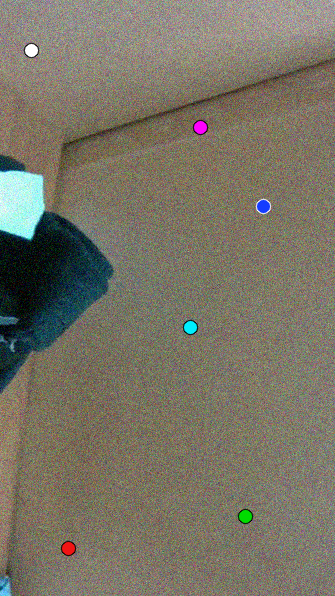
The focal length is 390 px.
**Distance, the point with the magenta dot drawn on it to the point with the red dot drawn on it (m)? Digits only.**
0.889

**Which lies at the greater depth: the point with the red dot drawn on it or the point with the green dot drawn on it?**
point with the red dot drawn on it

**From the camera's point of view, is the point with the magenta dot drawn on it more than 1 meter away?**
No

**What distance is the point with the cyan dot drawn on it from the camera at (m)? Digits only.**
0.696

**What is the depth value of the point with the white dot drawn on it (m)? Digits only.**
0.744

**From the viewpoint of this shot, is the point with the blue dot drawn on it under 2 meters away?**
Yes

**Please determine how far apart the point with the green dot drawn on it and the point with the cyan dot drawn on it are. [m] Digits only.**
0.318

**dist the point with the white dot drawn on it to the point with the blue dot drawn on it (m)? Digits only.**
0.519

